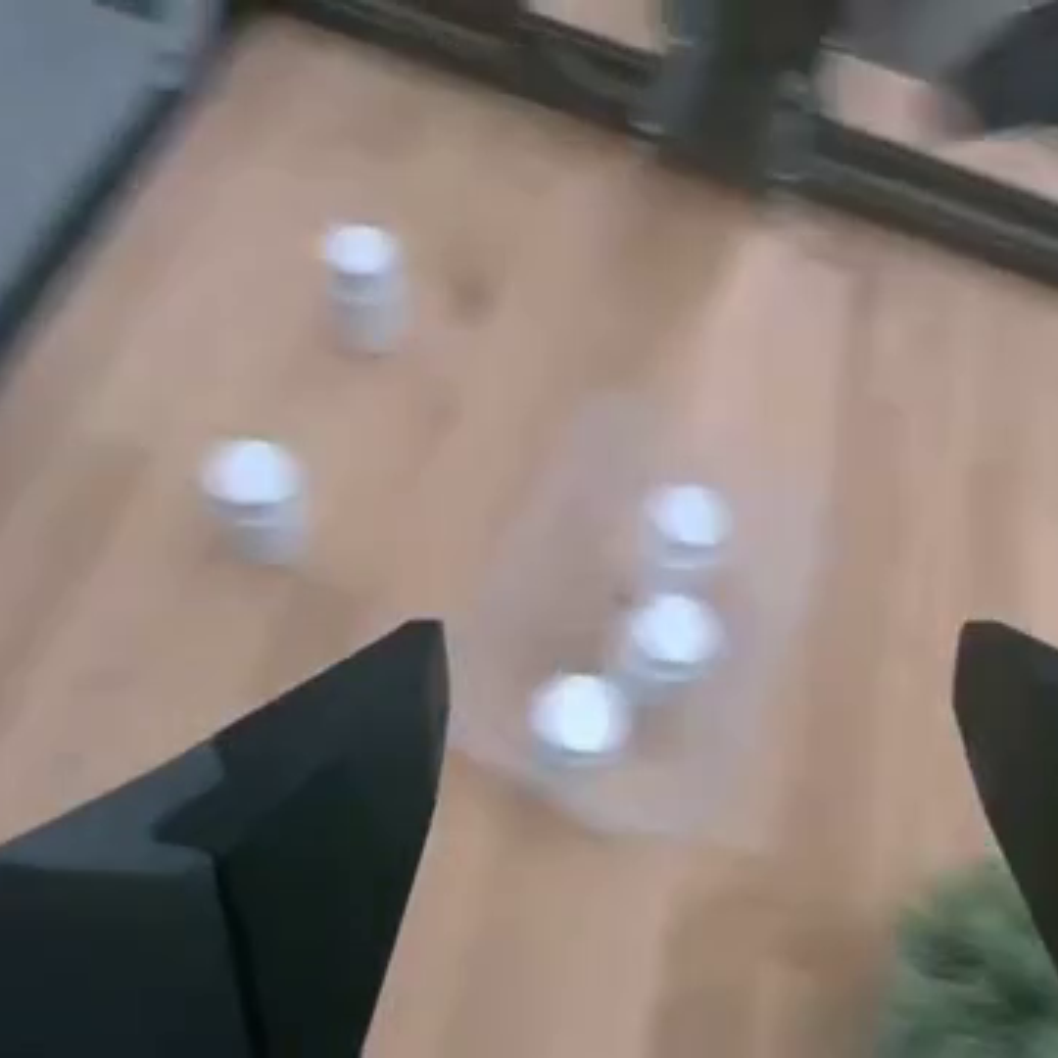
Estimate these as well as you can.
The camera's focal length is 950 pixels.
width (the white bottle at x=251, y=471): 0.04 m
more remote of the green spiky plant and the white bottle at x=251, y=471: the white bottle
